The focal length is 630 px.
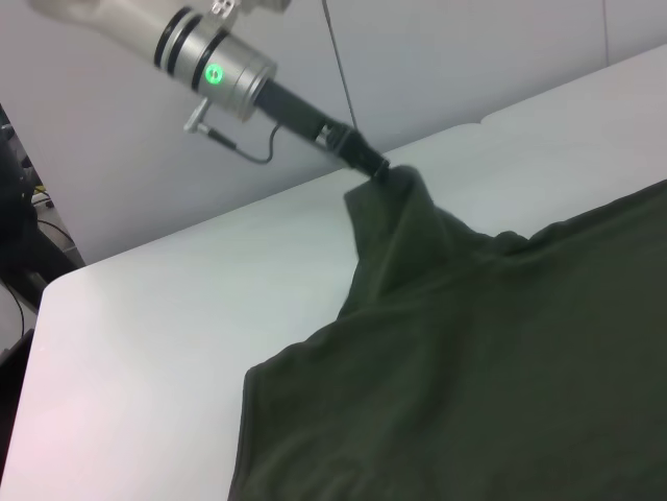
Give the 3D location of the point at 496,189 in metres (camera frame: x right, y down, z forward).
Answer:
(0.166, -0.067, 0.668)

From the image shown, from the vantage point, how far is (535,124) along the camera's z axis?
795 mm

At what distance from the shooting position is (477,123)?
0.854 metres

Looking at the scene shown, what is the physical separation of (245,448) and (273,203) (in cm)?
43.0

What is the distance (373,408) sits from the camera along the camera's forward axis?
421 millimetres

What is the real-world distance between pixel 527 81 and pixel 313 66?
31.5 centimetres

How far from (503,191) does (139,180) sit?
1.477 ft

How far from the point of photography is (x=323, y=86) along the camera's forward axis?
82.0cm

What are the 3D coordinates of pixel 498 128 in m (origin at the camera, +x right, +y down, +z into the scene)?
(0.205, -0.160, 0.818)

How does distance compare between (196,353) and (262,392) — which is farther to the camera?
(196,353)

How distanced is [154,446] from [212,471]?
6.2 cm

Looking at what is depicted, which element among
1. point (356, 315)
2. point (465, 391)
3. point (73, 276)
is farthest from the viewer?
point (73, 276)

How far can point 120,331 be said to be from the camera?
626 millimetres

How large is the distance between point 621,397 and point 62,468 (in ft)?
1.278

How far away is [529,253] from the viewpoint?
52.7cm

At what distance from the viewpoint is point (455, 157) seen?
0.776 m

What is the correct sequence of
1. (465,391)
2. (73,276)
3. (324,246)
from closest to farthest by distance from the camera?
(465,391), (324,246), (73,276)

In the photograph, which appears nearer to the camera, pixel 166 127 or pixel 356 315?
pixel 356 315

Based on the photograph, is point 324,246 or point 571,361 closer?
point 571,361

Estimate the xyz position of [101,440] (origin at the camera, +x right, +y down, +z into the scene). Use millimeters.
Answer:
(-181, 143, 486)

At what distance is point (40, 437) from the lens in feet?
1.668

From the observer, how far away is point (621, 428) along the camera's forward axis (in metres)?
0.358

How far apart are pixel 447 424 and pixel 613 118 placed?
0.507 metres
